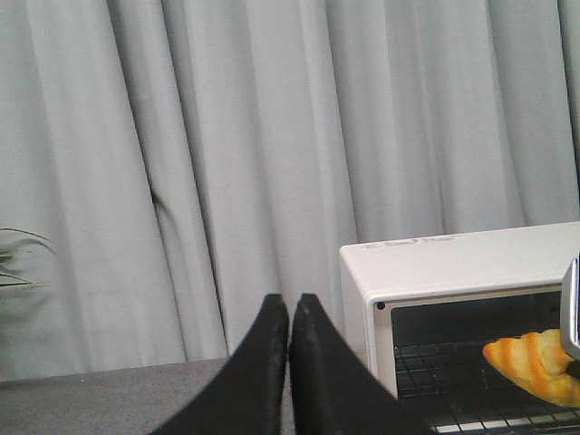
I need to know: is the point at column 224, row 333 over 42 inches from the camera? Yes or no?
No.

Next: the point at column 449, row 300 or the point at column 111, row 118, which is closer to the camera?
The point at column 449, row 300.

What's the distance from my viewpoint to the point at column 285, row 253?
Roughly 30.6 inches.

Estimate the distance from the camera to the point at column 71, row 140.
Roughly 28.8 inches.

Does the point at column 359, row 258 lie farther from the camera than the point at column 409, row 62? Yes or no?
No.

